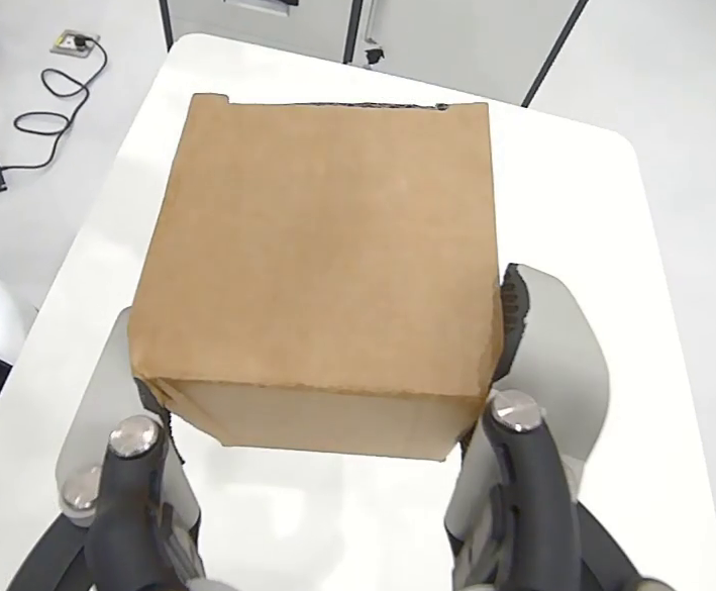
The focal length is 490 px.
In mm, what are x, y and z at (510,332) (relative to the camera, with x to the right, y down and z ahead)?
(30, 8, 98)

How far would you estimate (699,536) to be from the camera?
39.0 cm

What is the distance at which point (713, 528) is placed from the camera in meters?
0.40

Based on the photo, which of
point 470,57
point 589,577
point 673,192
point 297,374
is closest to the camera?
point 589,577

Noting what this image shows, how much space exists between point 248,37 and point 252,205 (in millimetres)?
988

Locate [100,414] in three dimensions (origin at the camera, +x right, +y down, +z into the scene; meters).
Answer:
(-0.052, 0.024, 0.094)

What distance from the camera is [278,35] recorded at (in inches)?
36.86

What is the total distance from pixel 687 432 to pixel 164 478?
0.50m

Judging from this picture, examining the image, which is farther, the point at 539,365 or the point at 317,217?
the point at 317,217

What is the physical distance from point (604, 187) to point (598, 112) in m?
1.39

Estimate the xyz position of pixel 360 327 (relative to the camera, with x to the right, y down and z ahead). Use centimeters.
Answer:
(-0.1, 0.7, 10.1)

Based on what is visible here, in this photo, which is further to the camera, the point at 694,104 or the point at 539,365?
the point at 694,104

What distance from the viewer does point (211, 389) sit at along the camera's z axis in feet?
0.33

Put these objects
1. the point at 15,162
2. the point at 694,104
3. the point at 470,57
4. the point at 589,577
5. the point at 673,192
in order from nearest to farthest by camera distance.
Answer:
1. the point at 589,577
2. the point at 470,57
3. the point at 15,162
4. the point at 673,192
5. the point at 694,104

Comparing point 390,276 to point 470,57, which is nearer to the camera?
point 390,276

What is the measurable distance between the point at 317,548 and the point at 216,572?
2.77 inches

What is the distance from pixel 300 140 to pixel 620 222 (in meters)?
0.54

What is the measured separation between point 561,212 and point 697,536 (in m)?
0.34

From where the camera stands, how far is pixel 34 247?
46.15 inches

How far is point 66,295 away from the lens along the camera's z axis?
406mm

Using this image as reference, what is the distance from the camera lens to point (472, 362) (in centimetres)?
9.8

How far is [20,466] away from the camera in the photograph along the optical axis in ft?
1.10

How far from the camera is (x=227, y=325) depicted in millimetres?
102
